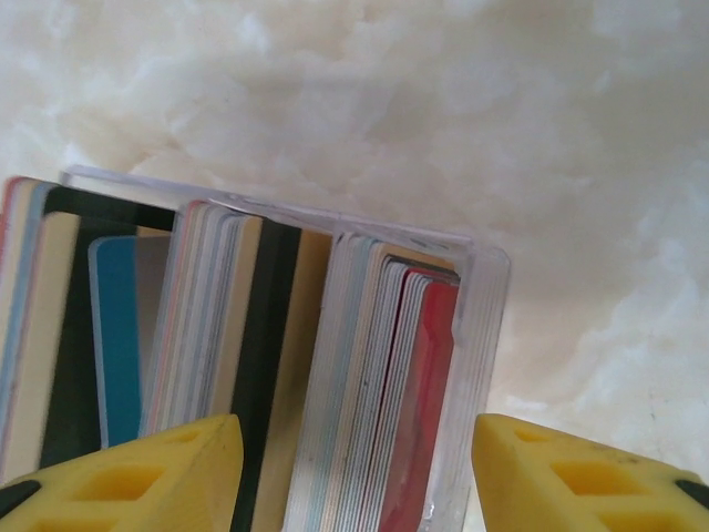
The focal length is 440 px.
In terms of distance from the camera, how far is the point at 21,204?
9.1 centimetres

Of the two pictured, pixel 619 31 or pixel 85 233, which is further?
pixel 619 31

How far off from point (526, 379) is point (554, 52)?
11.3 centimetres

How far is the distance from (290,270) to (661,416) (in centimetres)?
13.3

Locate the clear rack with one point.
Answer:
(487, 333)

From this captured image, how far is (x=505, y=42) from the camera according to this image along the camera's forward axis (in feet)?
0.497

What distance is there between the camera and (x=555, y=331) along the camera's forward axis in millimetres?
148

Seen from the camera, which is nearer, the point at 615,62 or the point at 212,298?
the point at 212,298

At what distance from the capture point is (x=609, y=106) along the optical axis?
147 mm

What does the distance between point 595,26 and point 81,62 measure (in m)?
0.195

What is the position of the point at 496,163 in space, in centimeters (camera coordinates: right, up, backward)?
(5.0, 3.7, -15.1)

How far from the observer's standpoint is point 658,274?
0.144 m

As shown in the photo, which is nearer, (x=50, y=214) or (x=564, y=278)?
(x=50, y=214)

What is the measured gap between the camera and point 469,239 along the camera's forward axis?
152mm

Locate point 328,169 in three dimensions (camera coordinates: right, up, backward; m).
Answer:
(-0.010, 0.037, -0.159)

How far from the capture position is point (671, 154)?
144 mm

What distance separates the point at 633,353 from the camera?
14.5cm

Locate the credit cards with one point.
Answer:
(255, 366)

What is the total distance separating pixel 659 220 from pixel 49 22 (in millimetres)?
244
